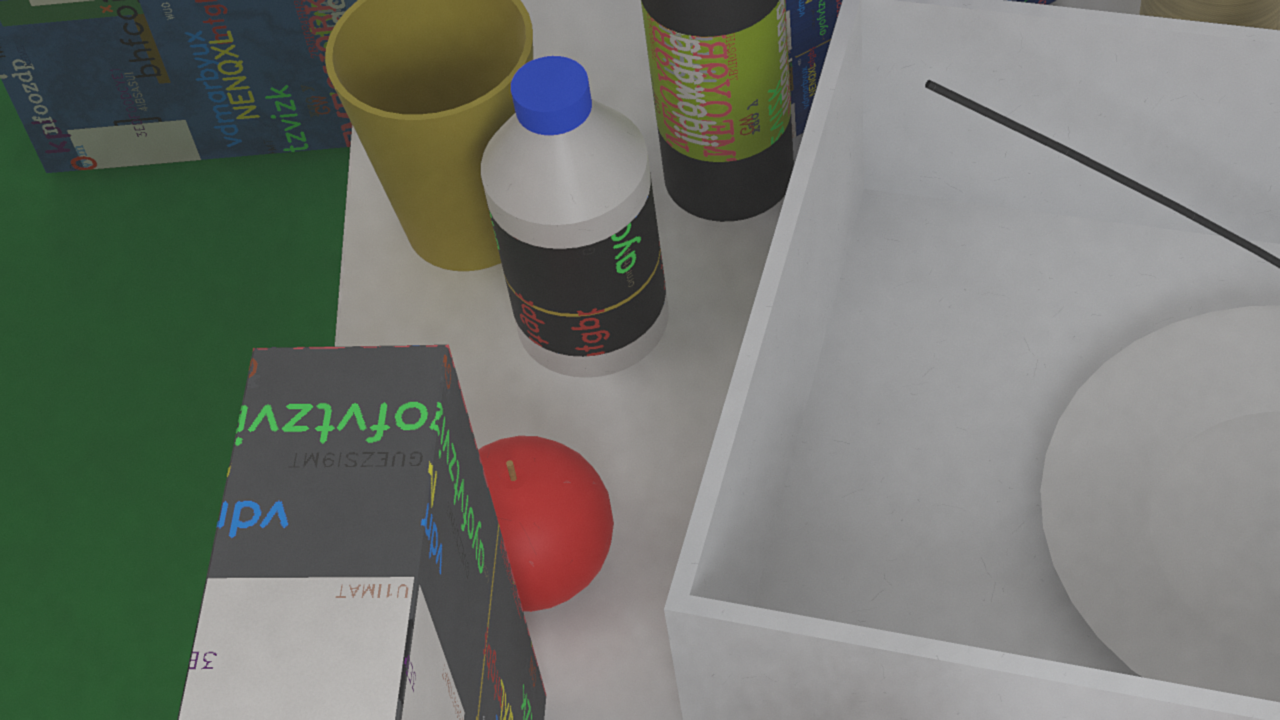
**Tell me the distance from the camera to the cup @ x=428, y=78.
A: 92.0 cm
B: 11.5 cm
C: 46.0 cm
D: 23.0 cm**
A

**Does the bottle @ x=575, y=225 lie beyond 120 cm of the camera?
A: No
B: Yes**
A

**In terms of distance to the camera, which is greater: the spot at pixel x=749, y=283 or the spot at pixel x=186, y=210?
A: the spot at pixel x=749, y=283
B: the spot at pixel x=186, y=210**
B

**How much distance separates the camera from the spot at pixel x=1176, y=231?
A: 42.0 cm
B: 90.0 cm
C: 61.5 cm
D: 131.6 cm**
B

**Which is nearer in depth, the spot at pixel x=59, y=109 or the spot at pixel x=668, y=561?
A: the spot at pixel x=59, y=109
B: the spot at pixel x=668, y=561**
B

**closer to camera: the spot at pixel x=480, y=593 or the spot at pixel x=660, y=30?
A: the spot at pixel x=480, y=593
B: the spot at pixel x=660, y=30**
A

